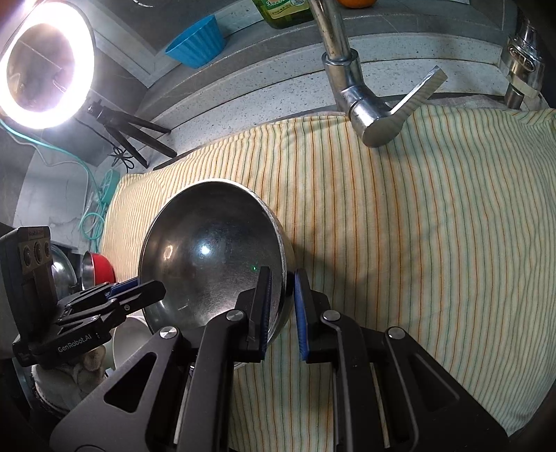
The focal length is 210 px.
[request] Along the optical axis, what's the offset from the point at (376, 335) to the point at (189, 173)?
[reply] Roughly 21.7 cm.
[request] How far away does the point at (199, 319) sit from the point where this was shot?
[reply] I'd say 16.3 cm.
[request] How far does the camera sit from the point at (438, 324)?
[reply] About 12.4 cm.
